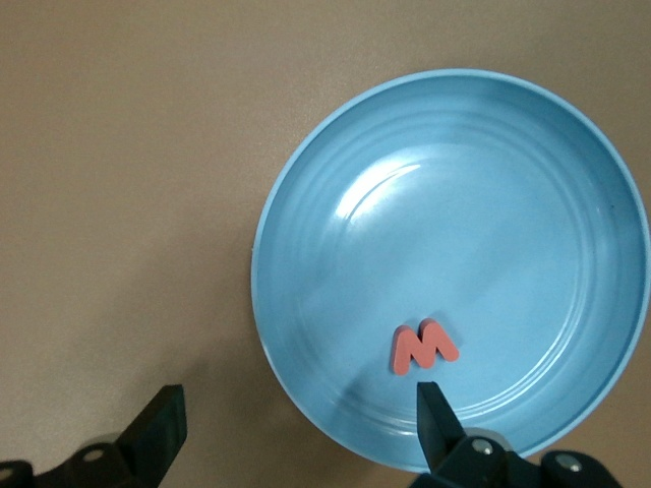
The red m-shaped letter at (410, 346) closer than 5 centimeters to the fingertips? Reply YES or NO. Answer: NO
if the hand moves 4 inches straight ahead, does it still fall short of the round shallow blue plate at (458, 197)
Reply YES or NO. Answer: NO
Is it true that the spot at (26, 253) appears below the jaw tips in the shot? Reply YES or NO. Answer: NO
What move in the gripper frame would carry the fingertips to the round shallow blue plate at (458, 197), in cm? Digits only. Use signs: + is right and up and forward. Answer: (+8.0, +7.9, +5.2)
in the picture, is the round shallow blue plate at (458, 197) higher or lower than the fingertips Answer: higher
